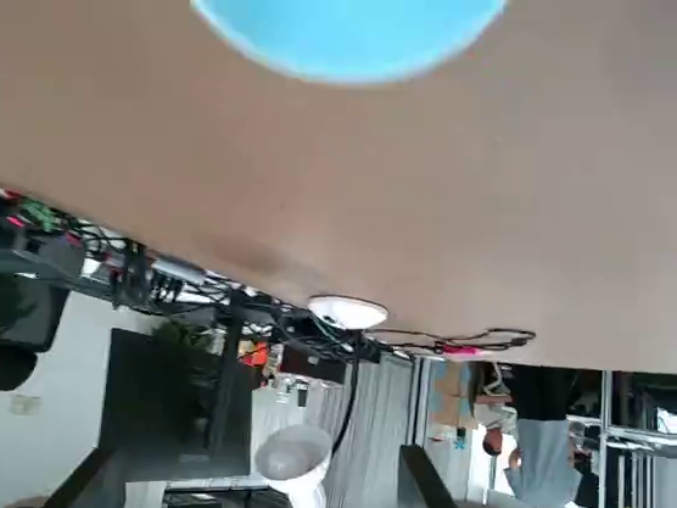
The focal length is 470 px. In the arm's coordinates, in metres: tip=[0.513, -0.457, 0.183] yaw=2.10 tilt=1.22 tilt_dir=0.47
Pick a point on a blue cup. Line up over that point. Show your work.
Blue cup: at (348, 29)
Going straight down, the gripper lands: above the picture
Error right in the picture ~ 0.003 m
Error up in the picture ~ -0.025 m
Picture right, in the arm's axes = (cos(yaw), sin(yaw)) = (cos(2.10), sin(2.10)) = (-0.505, 0.863)
Picture up, in the arm's axes = (-sin(yaw), cos(yaw)) = (-0.863, -0.505)
Move = error right * picture right + error up * picture up = 0.003 * (-0.505, 0.863) + (-0.025) * (-0.863, -0.505) = (0.020, 0.015) m
Target = tip + move = (0.513, -0.457) + (0.020, 0.015) = (0.533, -0.442) m
Length of the move = sqrt(0.020**2 + 0.015**2) = 0.025 m
Lined up before moving (within 0.02 m)? 0.025 >= 0.02, so no
